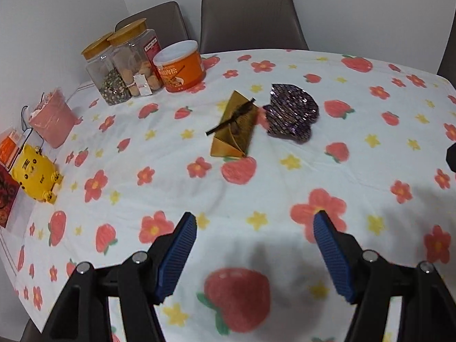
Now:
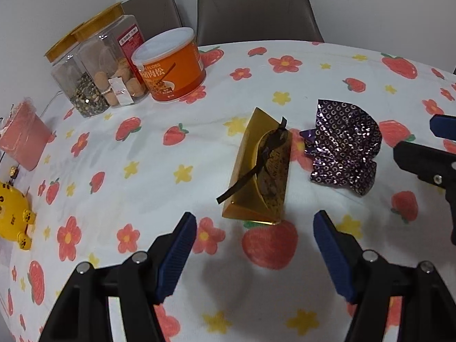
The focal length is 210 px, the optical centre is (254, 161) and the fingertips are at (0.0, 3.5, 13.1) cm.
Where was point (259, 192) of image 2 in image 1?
[231, 133]
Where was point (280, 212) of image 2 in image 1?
[245, 149]
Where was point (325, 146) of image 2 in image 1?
[276, 111]
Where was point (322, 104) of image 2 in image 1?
[274, 86]
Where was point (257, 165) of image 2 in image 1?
[230, 119]
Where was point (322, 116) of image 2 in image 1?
[274, 94]
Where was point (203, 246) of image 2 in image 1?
[196, 173]
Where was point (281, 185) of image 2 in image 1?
[246, 133]
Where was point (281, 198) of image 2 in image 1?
[245, 140]
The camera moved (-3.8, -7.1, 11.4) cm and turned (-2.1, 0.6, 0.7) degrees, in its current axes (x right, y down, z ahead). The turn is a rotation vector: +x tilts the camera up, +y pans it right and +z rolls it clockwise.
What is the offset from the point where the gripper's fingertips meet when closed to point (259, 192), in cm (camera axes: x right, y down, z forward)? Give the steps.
In image 1: (231, 133)
Lens distortion: small
Without the rotation = (231, 133) rotated by (2.1, -0.6, -0.7) degrees = (228, 125)
Parallax in y = 125 - 192 = -67 px
Pixels from centre = 125 - 161 = -36 px
Depth = (focal length * move down - pixels from centre * move ahead) / parallax = (210 * (-7.1) - (-36) * 11.4) / (-67) = (-1491 - (-410.4)) / (-67) = -1080.6 / (-67) = 16.1 cm
Right of the camera = (x - centre x) * depth / focal length = (259 - 254) * 16.1 / 210 = 0.4 cm
Down from the camera = (y - centre y) * depth / focal length = (192 - 161) * 16.1 / 210 = 2.4 cm
From the fingertips = (right, down, depth) - fingertips = (0.4, 2.4, 16.1) - (0.0, 3.5, 13.1) = (0.4, -1.1, 3.0) cm
Between the fingers? no
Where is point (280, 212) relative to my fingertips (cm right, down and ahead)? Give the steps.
In image 1: (245, 149)
Lens distortion: small
Without the rotation = (245, 149) rotated by (2.1, -0.6, -0.7) degrees = (243, 141)
Parallax in y = 141 - 212 = -71 px
Pixels from centre = 141 - 161 = -20 px
Depth = (focal length * move down - pixels from centre * move ahead) / parallax = (210 * (-7.1) - (-20) * 11.4) / (-71) = (-1491 - (-228)) / (-71) = -1263 / (-71) = 17.8 cm
Right of the camera = (x - centre x) * depth / focal length = (280 - 254) * 17.8 / 210 = 2.2 cm
Down from the camera = (y - centre y) * depth / focal length = (212 - 161) * 17.8 / 210 = 4.3 cm
From the fingertips = (right, down, depth) - fingertips = (2.2, 4.3, 17.8) - (0.0, 3.5, 13.1) = (2.2, 0.8, 4.7) cm
Between the fingers? no
